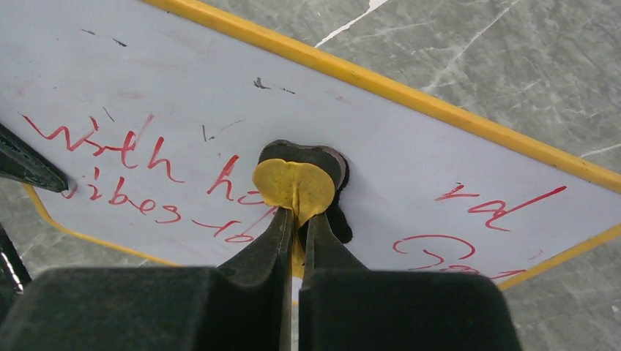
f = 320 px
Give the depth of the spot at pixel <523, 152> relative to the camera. About 134 millimetres.
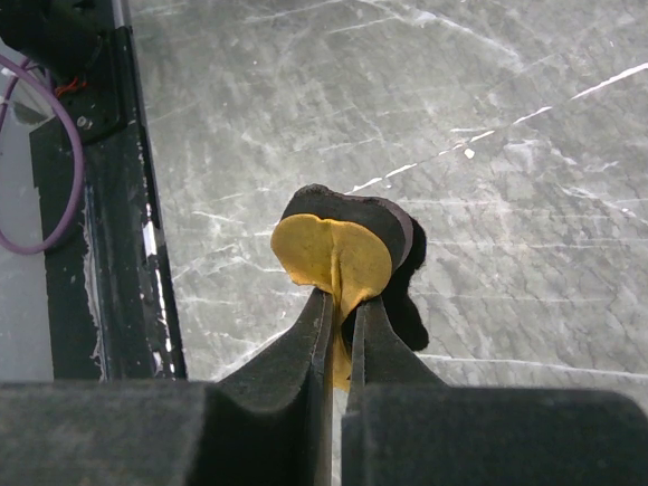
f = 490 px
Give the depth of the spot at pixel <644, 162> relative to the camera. About 283 millimetres.
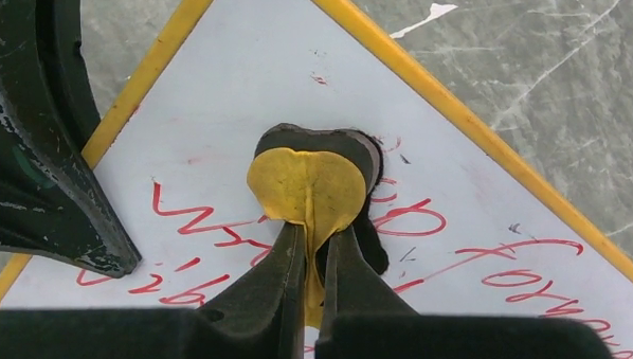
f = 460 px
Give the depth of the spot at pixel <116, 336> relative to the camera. About 33 millimetres.
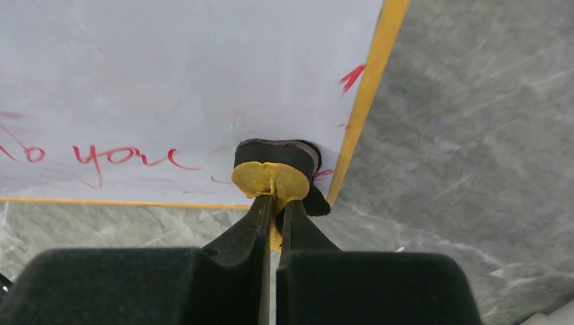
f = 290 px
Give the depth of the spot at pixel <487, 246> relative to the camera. About 210 millimetres.
